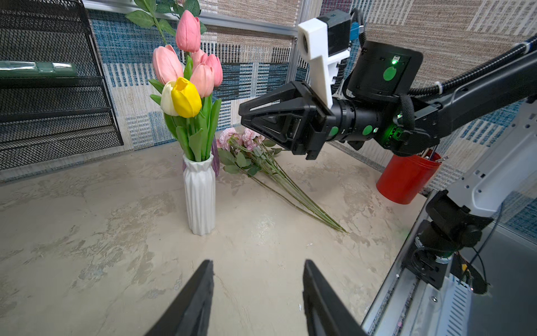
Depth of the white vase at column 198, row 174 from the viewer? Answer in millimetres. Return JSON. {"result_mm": 334}
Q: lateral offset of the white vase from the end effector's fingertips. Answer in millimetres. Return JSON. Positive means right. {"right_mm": -108}
